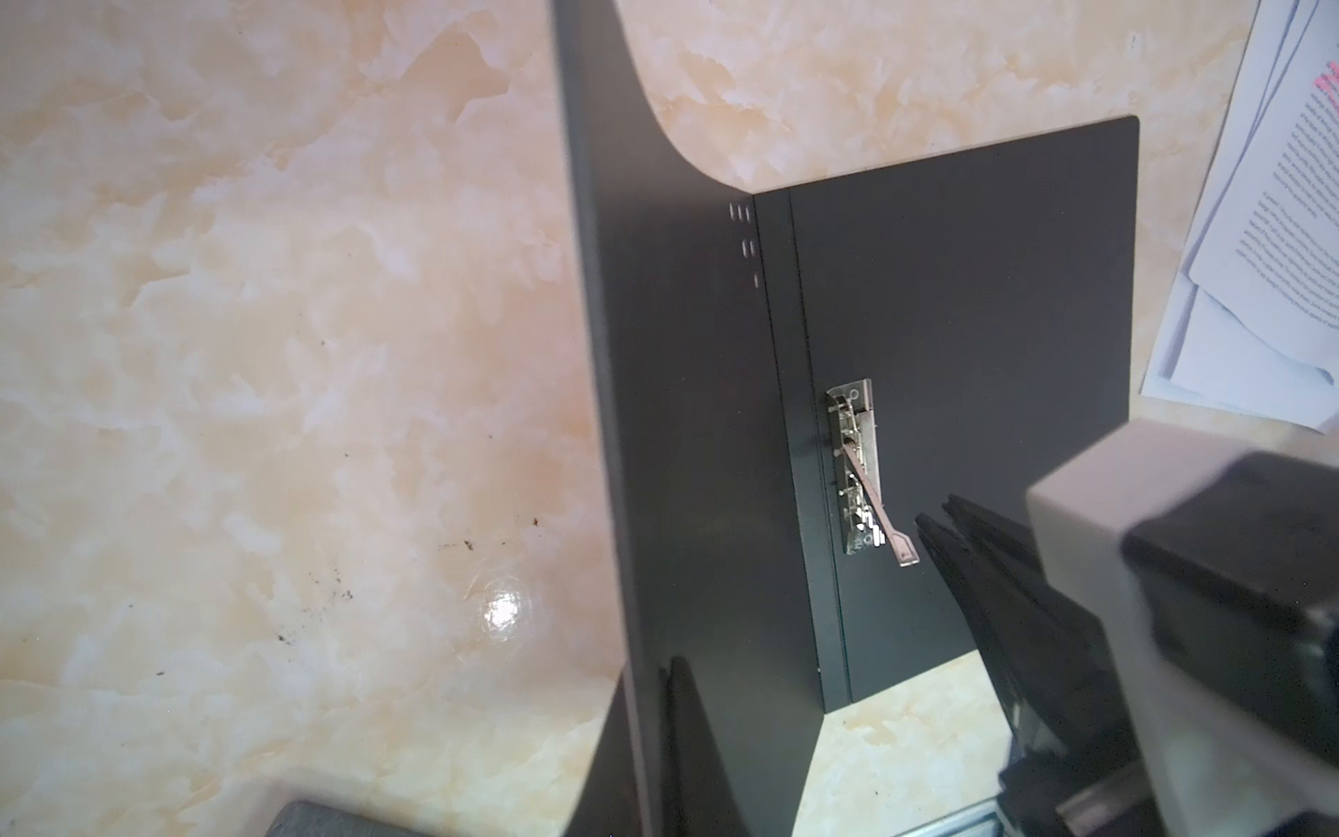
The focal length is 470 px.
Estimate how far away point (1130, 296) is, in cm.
30.4
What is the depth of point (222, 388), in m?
0.201
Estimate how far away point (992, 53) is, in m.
0.253
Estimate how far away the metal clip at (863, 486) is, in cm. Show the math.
Actual size ≈ 10.1 cm
Edges: (836, 387), (879, 545)
Size in pixels = sqrt((879 - 836)^2 + (545 - 387)^2) = 164 px
Depth = focal length * actual size / size in pixels = 470 * 10.1 / 164 = 28.9 cm
